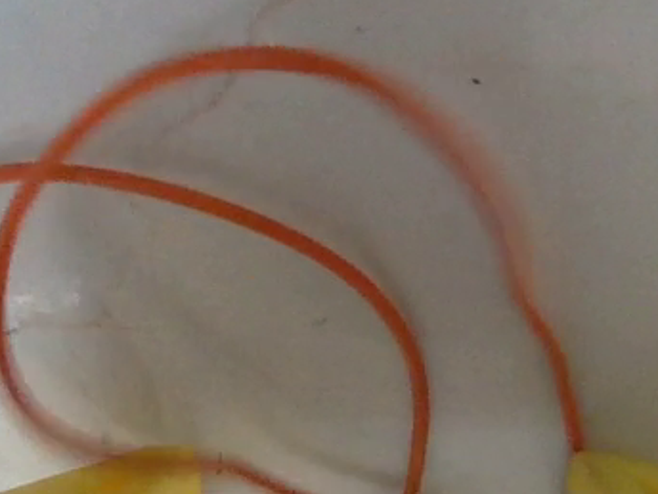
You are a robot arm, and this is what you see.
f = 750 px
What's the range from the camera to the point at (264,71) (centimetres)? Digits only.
7.2
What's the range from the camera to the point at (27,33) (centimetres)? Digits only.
7.3
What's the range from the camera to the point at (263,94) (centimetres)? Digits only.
7.3
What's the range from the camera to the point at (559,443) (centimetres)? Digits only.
9.0
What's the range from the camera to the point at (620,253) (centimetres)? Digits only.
7.7
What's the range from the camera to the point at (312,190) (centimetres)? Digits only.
7.8
